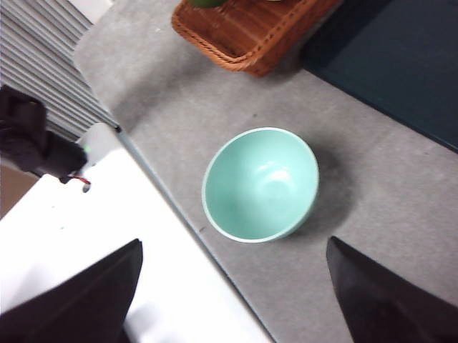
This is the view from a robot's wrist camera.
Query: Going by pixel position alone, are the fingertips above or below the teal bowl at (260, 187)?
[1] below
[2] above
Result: [1]
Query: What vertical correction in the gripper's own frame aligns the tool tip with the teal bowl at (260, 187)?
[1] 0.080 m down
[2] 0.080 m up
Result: [1]
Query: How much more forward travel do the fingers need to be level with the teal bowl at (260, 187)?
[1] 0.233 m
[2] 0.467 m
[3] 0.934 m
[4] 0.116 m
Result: [1]
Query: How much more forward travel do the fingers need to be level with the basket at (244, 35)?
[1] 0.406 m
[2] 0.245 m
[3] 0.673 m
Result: [1]
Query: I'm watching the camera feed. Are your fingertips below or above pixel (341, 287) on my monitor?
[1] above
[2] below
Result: [1]
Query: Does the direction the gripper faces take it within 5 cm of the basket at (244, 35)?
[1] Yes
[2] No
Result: [2]
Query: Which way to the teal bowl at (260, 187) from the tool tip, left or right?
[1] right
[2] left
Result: [1]
